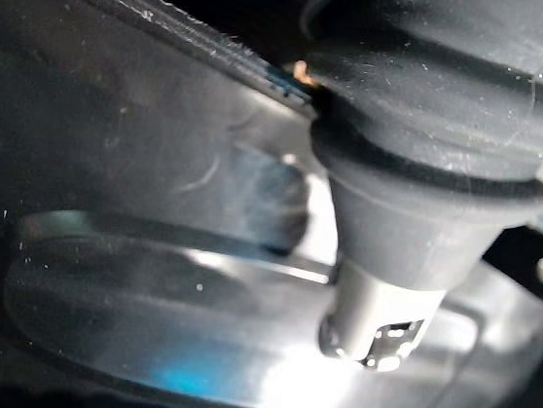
1. What's the camera depth reading for the point at (x=180, y=388)? A rough figure will do.
15 centimetres.
2. I need to know if the point at (x=385, y=150) is closer than 3.4 centimetres to the camera.
No.
3. Estimate how far the point at (x=180, y=388) lies from the point at (x=58, y=86) in the physical scene. A rough figure will do.
14 centimetres.
4. Work out how much farther the point at (x=282, y=306) lies from the camera than the point at (x=347, y=245) does. A rough figure will do.
5 centimetres.
5. Figure out the depth difference between the point at (x=242, y=194) and the closer point at (x=43, y=30)
A rough figure will do.
5 centimetres.
6. the depth at the point at (x=58, y=86)? A rough figure will do.
10 centimetres.
7. Please determine how far apart the point at (x=347, y=245) and the point at (x=282, y=306) are. A rough figure will do.
6 centimetres.
